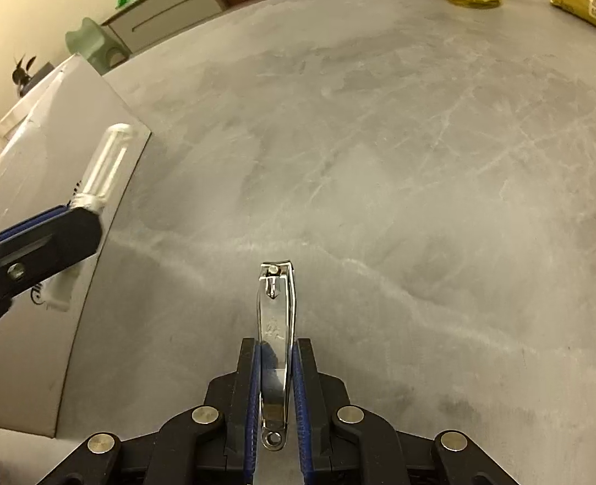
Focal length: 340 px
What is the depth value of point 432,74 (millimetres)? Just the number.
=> 219
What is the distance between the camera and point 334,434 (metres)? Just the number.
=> 0.075
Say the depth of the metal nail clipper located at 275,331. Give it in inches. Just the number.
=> 4.7
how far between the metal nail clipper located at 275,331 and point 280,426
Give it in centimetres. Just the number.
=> 3.5
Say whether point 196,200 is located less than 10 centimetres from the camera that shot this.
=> Nope.
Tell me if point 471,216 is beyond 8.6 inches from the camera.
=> Nope.
